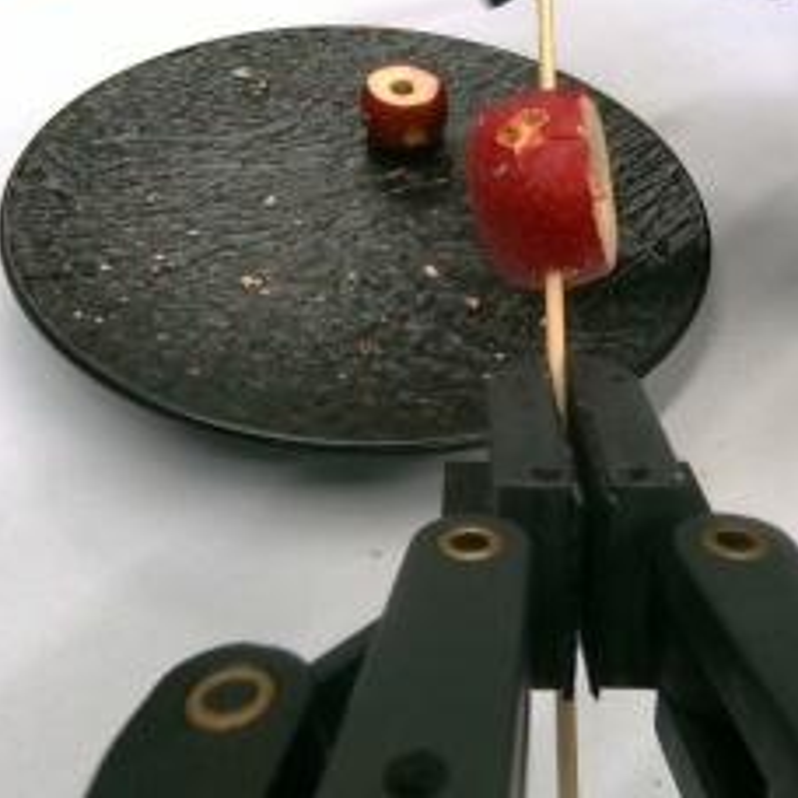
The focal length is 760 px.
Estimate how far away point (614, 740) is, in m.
0.154
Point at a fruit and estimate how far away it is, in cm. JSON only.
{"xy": [404, 96], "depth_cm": 25.9}
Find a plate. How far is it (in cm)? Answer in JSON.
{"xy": [250, 271], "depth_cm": 21.7}
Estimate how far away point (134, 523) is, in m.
0.173
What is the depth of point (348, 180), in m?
0.253
